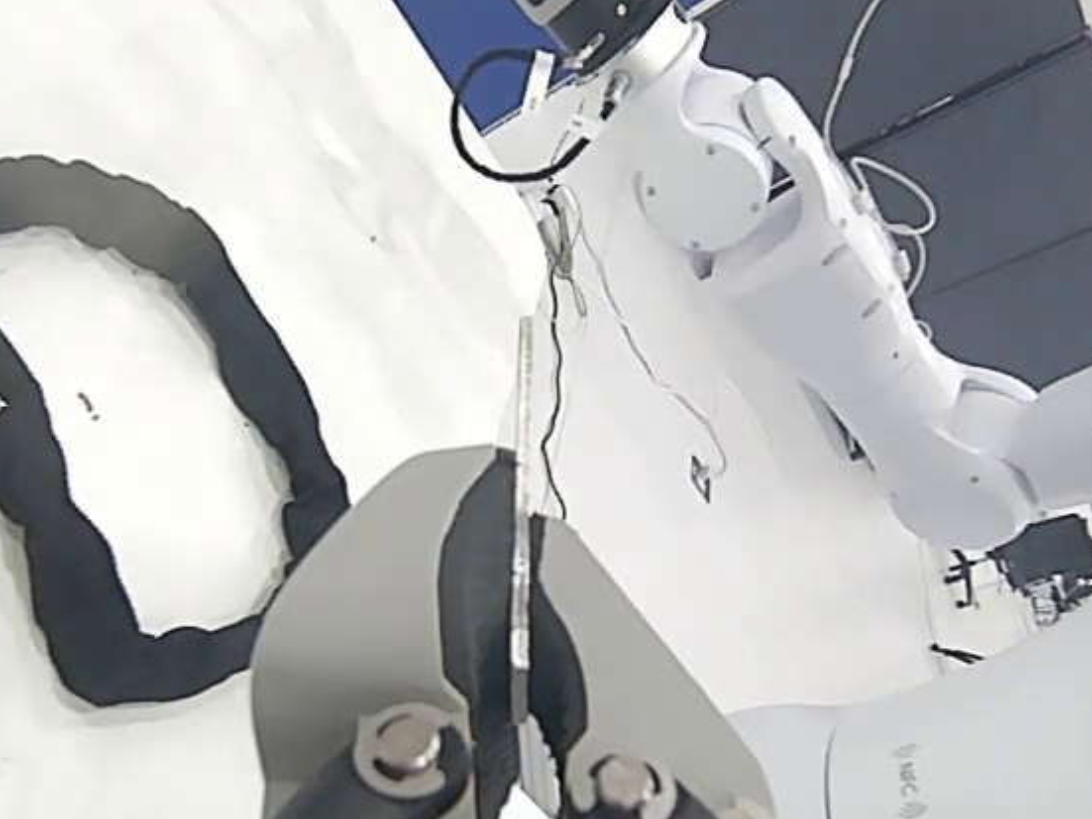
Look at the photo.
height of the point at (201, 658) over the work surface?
2.1 cm.
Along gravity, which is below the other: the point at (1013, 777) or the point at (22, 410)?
The point at (22, 410).
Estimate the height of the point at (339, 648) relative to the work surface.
22.2 cm.
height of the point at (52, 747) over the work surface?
0.0 cm.
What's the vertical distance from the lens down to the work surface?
29.3 cm.
